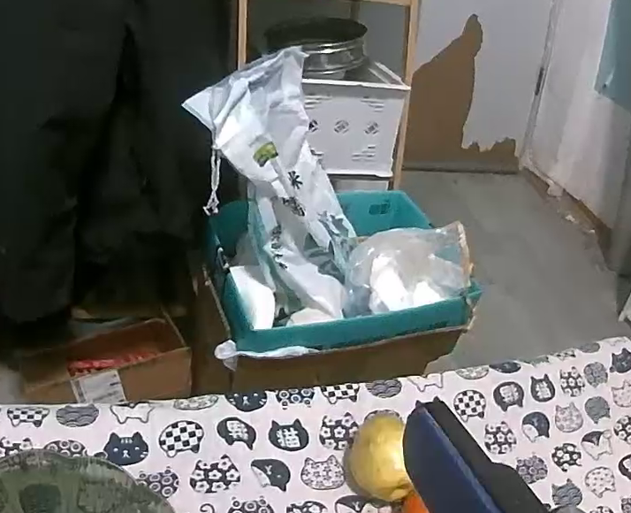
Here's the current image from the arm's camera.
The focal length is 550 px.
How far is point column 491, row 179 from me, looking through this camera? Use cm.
It's about 202.6 cm away.
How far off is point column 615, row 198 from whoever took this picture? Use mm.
Estimated at 1733 mm.
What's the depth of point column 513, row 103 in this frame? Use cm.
192.8 cm from the camera.
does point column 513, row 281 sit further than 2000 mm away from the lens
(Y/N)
N
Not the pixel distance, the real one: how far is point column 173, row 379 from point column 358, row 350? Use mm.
I get 319 mm.
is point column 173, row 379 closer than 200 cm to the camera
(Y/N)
Y
